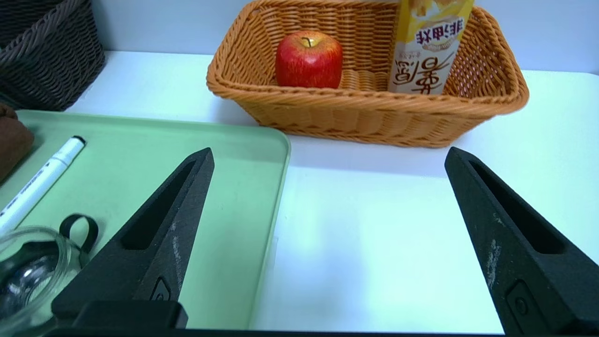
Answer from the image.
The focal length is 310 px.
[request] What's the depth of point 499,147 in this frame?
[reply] 35.4 cm
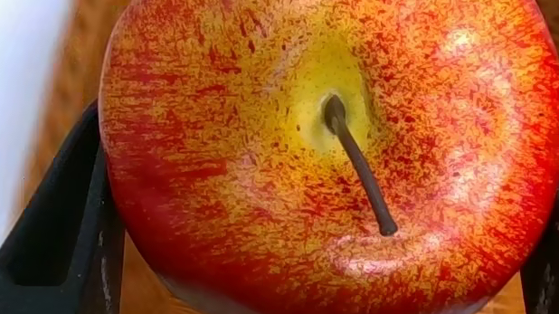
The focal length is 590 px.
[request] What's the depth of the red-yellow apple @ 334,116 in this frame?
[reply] 8.4 cm
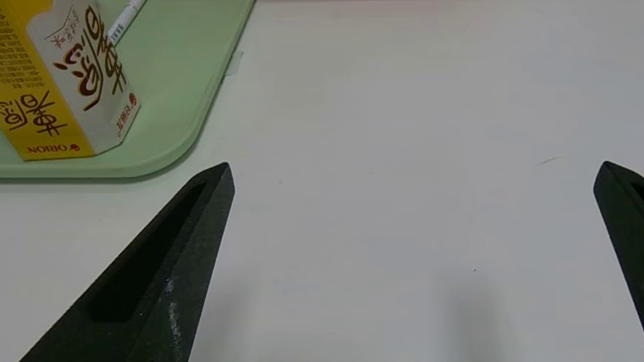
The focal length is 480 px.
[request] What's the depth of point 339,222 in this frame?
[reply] 23.1 cm
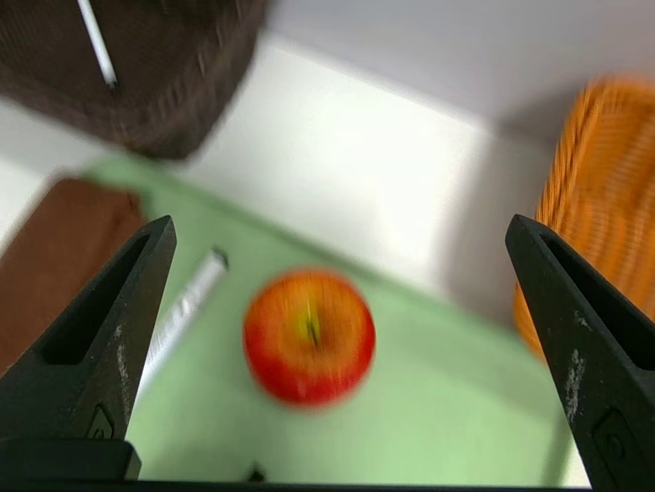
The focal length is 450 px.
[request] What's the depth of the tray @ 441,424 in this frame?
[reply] 29.5 cm
